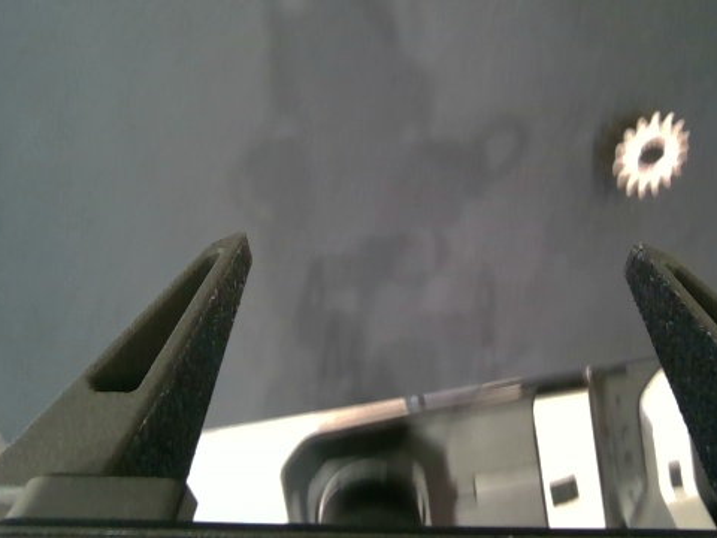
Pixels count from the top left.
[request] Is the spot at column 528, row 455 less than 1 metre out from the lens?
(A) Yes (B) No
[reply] A
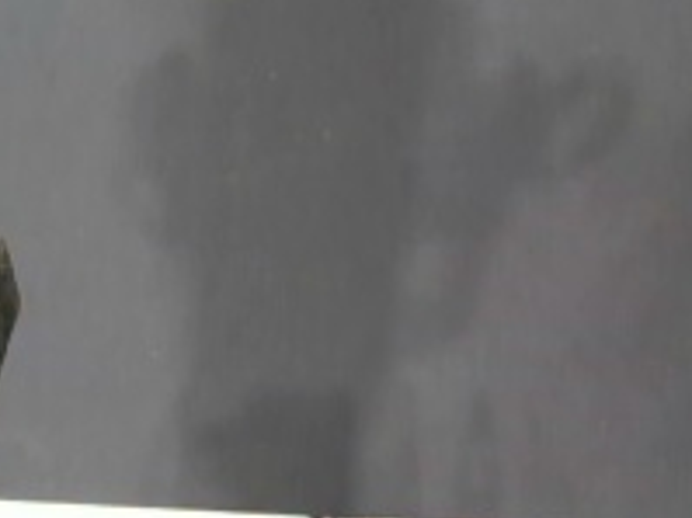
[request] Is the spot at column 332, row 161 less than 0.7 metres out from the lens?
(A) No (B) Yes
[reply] B
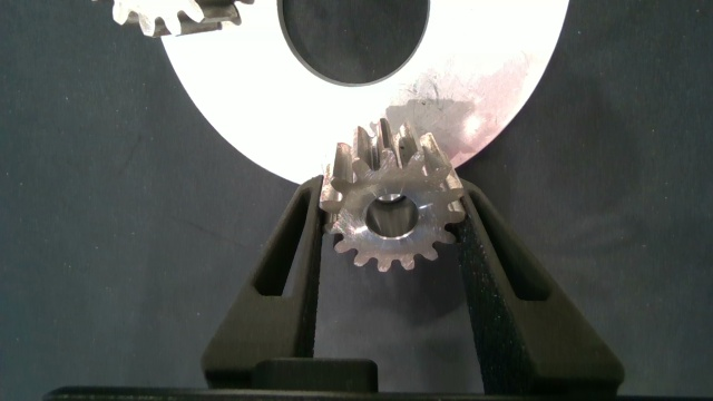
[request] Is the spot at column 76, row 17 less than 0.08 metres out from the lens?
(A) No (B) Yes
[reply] A
